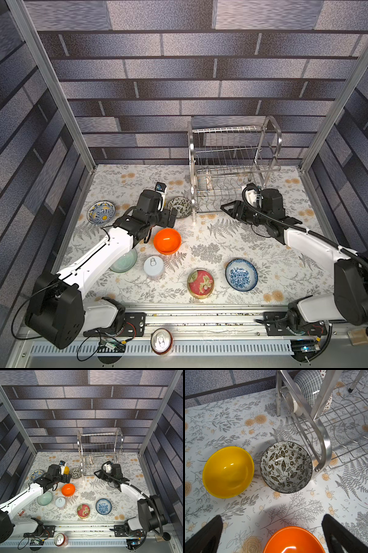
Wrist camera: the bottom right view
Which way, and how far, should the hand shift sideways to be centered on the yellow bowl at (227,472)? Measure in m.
left 0.113
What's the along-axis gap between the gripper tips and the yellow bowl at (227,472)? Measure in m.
0.164
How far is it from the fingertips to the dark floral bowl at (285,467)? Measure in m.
0.194
